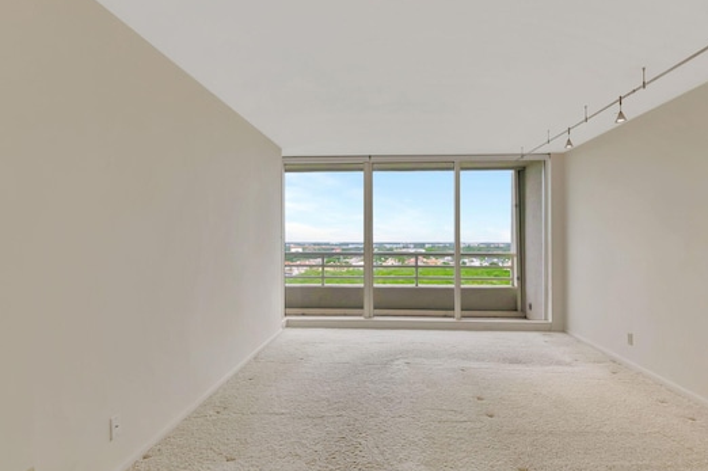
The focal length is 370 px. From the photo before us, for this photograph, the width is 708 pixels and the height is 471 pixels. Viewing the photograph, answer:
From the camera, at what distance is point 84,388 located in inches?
66.3

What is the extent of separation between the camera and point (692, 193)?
262cm

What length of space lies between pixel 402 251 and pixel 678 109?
3.65m

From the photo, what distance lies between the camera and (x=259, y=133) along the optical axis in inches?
156

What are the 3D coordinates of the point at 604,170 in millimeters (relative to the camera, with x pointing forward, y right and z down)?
(3809, 2662, -687)

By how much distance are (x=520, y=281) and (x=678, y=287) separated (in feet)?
9.15

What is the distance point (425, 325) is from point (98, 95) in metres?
4.18

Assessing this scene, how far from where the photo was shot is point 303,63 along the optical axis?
238 centimetres

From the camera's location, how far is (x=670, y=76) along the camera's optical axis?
2.41m

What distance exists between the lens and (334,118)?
11.3 ft

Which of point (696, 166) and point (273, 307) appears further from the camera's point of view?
point (273, 307)

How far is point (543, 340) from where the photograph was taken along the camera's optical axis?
4.24 metres

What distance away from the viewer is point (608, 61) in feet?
7.37

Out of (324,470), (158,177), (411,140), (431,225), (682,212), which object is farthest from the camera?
(431,225)

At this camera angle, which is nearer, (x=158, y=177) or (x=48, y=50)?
(x=48, y=50)

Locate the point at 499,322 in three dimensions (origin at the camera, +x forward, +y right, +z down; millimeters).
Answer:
(4757, 1948, 1161)

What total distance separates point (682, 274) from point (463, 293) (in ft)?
10.2

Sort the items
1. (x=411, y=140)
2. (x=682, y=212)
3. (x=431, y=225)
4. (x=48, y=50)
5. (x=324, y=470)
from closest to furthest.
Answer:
(x=48, y=50) < (x=324, y=470) < (x=682, y=212) < (x=411, y=140) < (x=431, y=225)

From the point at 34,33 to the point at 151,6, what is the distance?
0.53 meters

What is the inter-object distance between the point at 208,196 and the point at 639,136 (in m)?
3.75

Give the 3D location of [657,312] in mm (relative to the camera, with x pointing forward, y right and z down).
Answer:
(2954, 2555, 653)

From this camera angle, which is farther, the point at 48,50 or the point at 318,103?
the point at 318,103

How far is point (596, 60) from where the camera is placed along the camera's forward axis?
2.23 meters
